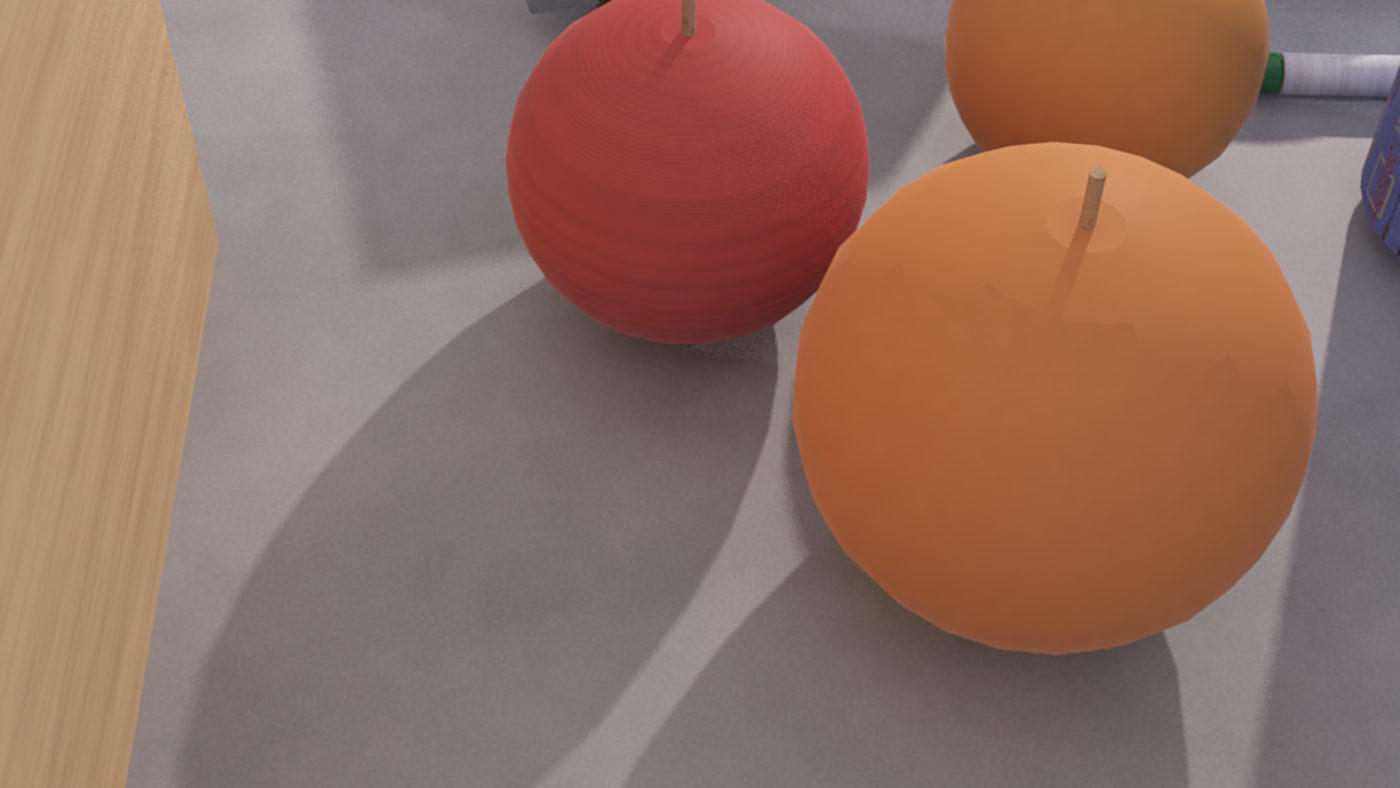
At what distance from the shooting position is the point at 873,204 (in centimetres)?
39.5

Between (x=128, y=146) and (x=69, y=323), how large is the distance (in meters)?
0.048

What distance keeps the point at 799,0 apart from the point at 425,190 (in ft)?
0.340

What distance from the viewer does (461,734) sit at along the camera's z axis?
310mm

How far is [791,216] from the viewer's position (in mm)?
330

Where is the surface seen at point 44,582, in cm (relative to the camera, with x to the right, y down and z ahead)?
(-9.1, 2.6, 26.4)

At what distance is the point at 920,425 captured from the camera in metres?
0.276

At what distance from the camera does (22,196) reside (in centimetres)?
26.0

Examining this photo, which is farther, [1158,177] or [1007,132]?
[1007,132]

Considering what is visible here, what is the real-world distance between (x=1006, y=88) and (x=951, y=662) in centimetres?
11.4

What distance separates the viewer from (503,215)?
15.41 inches

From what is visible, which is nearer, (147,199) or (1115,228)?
(1115,228)

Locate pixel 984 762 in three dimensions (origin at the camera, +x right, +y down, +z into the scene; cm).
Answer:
(4.6, 5.9, 30.7)

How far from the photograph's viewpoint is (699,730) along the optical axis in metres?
0.311

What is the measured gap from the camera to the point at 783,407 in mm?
357

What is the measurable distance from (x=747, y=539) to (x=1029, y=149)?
0.282 ft

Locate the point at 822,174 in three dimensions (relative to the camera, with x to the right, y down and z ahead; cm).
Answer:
(2.1, -3.8, 33.2)

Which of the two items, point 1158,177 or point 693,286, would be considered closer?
point 1158,177

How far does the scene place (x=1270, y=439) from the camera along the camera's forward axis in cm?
27.8

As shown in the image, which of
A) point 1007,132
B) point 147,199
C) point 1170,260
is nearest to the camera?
point 1170,260

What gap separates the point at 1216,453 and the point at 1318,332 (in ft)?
0.367

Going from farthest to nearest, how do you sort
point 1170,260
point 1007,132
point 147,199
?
1. point 1007,132
2. point 147,199
3. point 1170,260

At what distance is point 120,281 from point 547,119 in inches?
3.05
